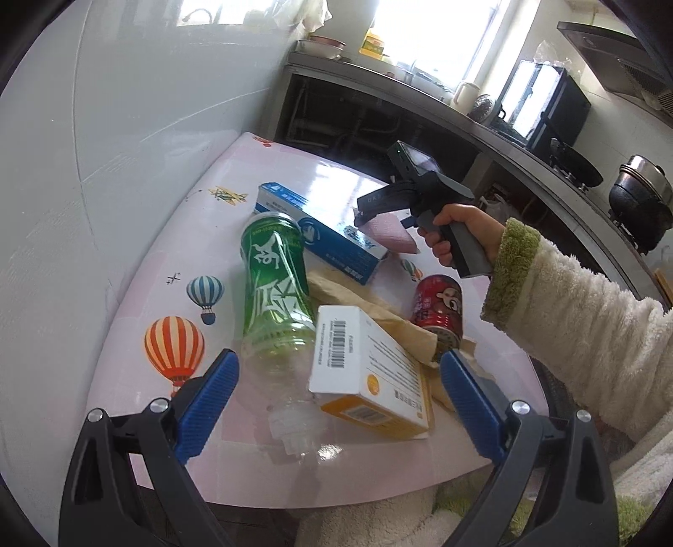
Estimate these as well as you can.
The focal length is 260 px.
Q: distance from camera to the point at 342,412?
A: Around 0.149 m.
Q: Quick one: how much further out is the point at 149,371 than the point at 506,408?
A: Estimated 0.108 m.
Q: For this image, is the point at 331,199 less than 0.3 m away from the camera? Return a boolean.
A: false
